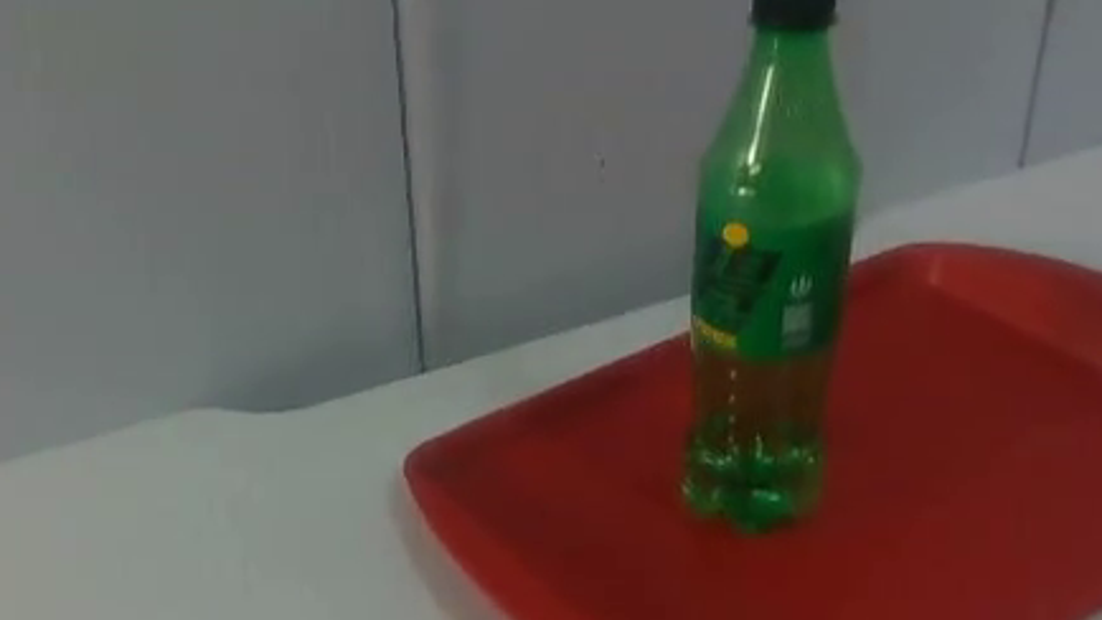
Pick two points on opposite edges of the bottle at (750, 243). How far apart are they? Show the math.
Actual span ≈ 5.9 cm
Edge pixels: (696, 237), (850, 255)
Span in the image = √((850 - 696)² + (255 - 237)²) = 155 px
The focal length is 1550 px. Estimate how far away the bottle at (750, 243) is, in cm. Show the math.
Depth = focal length × actual span / span in the image = 1550 × 5.9 / 155 = 59.0 cm
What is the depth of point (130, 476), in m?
0.764
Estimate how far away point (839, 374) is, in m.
0.785
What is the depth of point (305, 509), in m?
0.731
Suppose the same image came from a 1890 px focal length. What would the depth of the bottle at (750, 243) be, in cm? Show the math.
Depth = focal length × actual span / span in the image = 1890 × 5.9 / 155 = 71.9 cm
